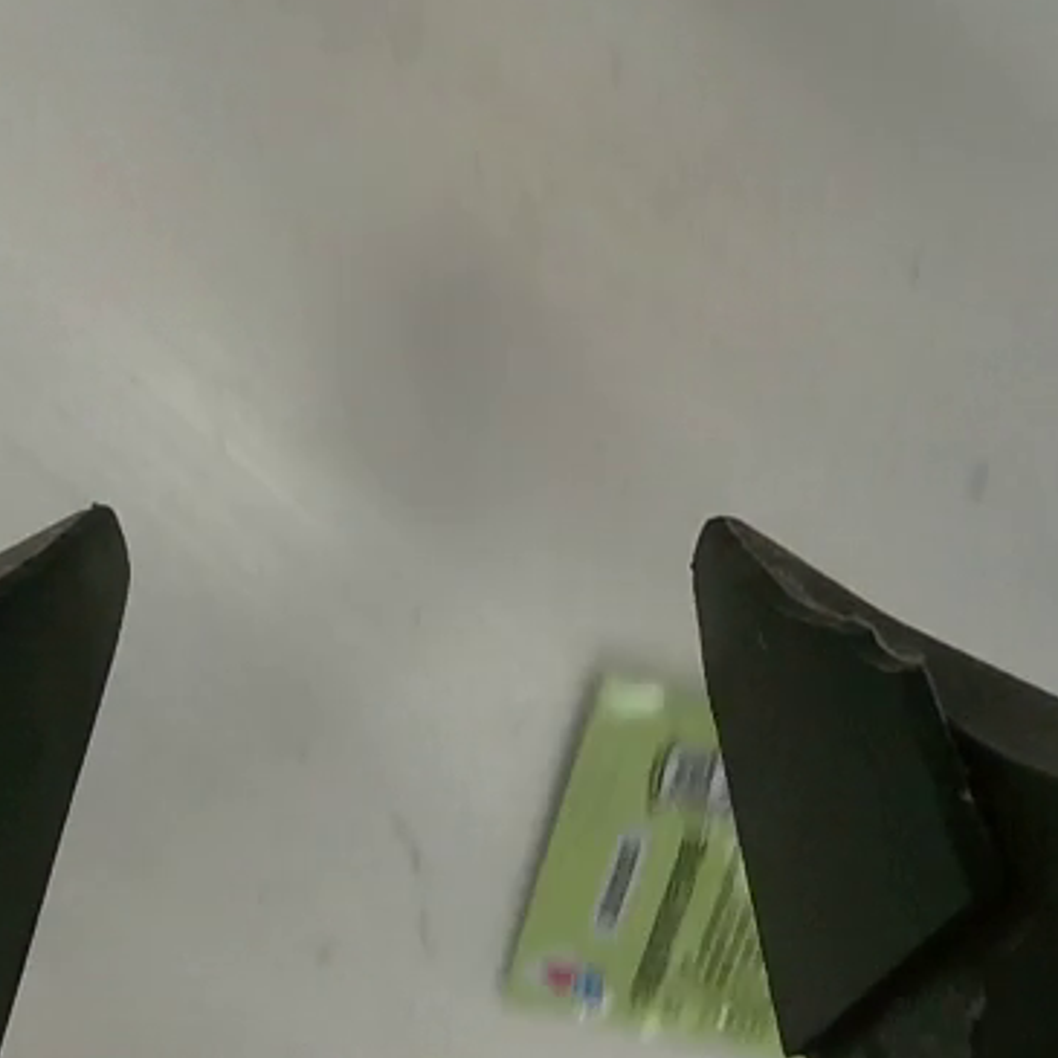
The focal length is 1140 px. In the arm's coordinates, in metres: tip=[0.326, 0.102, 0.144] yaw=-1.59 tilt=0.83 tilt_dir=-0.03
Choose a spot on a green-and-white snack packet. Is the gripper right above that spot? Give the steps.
Green-and-white snack packet: at (639, 937)
Spot straight below the gripper: (426, 453)
Offset right in the picture: about 0.052 m
Offset up in the picture: about -0.119 m
Picture right, in the arm's axes = (cos(yaw), sin(yaw)) = (cos(-1.59), sin(-1.59)) = (-0.019, -1.000)
Picture up, in the arm's axes = (-sin(yaw), cos(yaw)) = (1.000, -0.019)
Move = offset right * picture right + offset up * picture up = 0.052 * (-0.019, -1.000) + (-0.119) * (1.000, -0.019) = (-0.120, -0.050) m
Target = tip + move = (0.326, 0.102) + (-0.120, -0.050) = (0.206, 0.052) m
Distance to move = sqrt((-0.120)^2 + (-0.050)^2) = 0.130 m
Lined up (within 0.02 m)? 0.130 >= 0.02, so no
